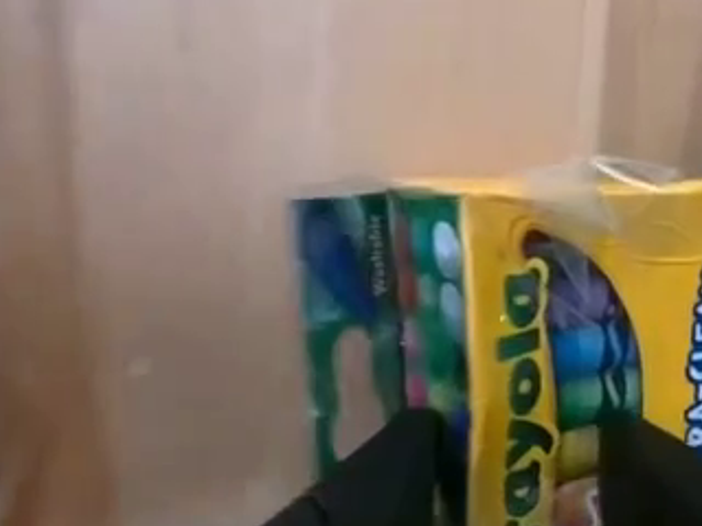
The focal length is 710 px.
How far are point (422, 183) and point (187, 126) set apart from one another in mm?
36

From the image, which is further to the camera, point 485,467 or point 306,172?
point 306,172

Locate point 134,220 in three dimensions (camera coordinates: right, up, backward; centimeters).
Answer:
(-2.8, 0.6, -10.2)

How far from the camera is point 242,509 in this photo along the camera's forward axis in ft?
0.364

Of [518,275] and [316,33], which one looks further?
[316,33]

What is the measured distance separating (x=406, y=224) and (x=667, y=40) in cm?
7.4

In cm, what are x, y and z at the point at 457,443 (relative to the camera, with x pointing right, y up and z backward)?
(1.4, -2.3, -8.9)

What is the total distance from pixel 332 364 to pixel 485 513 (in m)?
0.033

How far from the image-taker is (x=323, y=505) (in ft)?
0.236

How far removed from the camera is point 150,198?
4.01 inches

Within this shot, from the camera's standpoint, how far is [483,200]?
0.084m

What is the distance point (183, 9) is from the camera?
0.101 metres

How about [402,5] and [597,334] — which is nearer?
[597,334]

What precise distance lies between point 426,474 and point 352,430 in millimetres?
24

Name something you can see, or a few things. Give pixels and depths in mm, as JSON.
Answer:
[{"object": "crayon box", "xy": [635, 393], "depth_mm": 94}]

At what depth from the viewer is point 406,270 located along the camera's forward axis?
3.65 inches

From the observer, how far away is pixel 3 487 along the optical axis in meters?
0.099

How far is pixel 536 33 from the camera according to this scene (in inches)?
4.70
